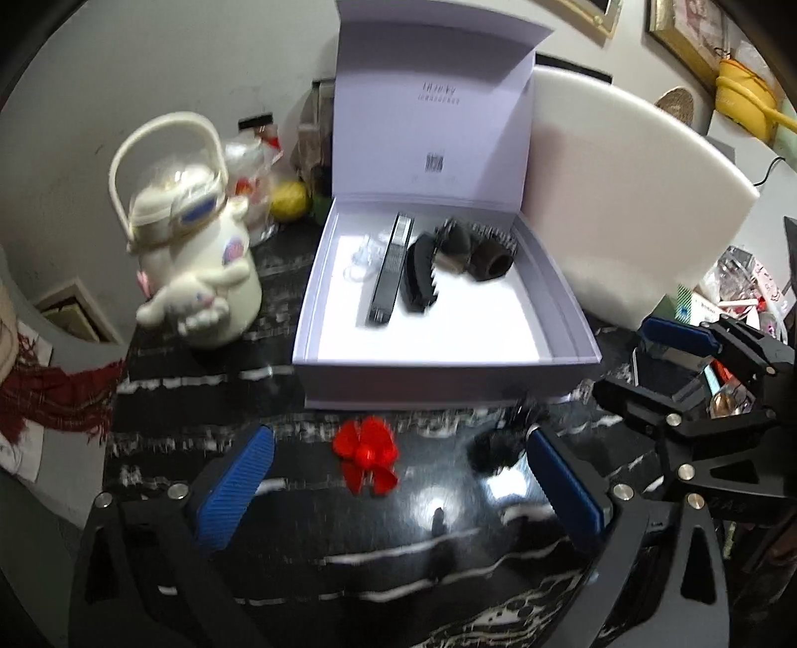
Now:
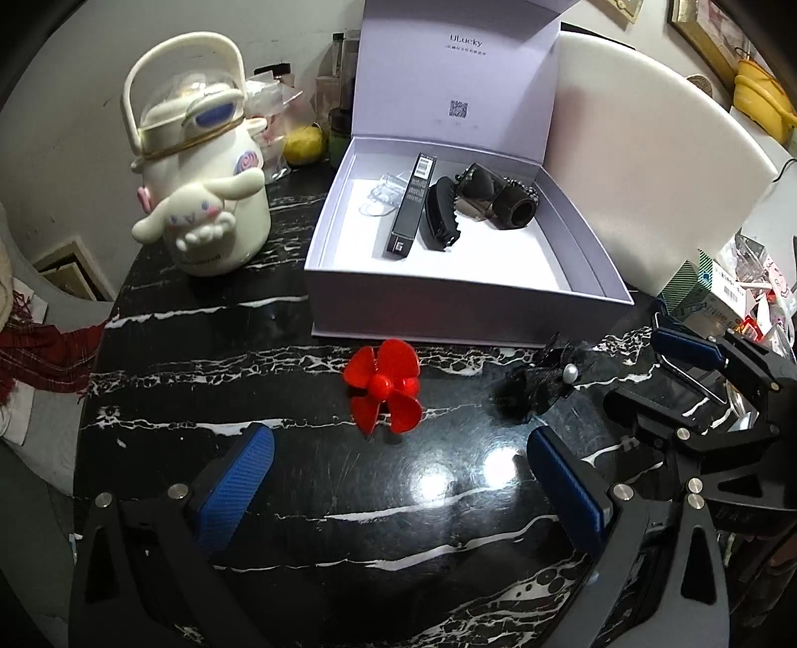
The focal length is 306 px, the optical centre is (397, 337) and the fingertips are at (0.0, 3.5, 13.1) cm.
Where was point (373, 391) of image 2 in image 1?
[357, 462]
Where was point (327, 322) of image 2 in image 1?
[317, 395]
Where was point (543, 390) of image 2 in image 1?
[509, 450]
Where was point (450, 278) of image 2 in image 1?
[423, 365]
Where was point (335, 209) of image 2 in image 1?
[319, 286]
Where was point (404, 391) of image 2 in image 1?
[383, 463]
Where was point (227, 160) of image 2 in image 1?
[215, 249]
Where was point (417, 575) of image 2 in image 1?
[403, 605]
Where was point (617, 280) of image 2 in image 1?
[587, 337]
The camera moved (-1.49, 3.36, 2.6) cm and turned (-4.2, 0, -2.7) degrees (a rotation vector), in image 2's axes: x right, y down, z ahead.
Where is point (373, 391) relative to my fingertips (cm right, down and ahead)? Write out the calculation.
Match in image 1: (357, 462)
Lens distortion: too large to triangulate
Depth ≈ 15.6 cm
Right of the camera = (x − centre x) × depth ÷ focal length = (373 − 397) × 15.6 ÷ 306 = -1.2 cm
Down from the camera = (y − centre y) × depth ÷ focal length = (391 − 337) × 15.6 ÷ 306 = 2.8 cm
From the fingertips = (right, down, depth) − fingertips = (-1.2, 2.8, 15.6) − (0.0, 3.5, 13.1) = (-1.2, -0.7, 2.5) cm
Would the fingertips close on that exact spot? no
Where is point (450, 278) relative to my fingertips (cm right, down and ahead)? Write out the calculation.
Match in image 1: (423, 365)
Lens distortion: small
Without the rotation = (423, 365) rotated by (4.2, 0, 2.7) degrees = (422, 344)
Disparity in y = 344 − 278 = 66 px
Pixels from centre = 344 − 337 = 7 px
Depth = (focal length × move down − pixels from centre × move ahead) ÷ disparity = (306 × 3.36 − 7 × 2.6) ÷ 66 = (1028.16 − 18.2) ÷ 66 = 1009.96 ÷ 66 = 15.3 cm
Right of the camera = (x − centre x) × depth ÷ focal length = (450 − 397) × 15.3 ÷ 306 = 2.7 cm
Down from the camera = (y − centre y) × depth ÷ focal length = (278 − 337) × 15.3 ÷ 306 = -3.0 cm
From the fingertips = (right, down, depth) − fingertips = (2.7, -3.0, 15.3) − (0.0, 3.5, 13.1) = (2.7, -6.5, 2.2) cm
Would the fingertips close on that exact spot? no
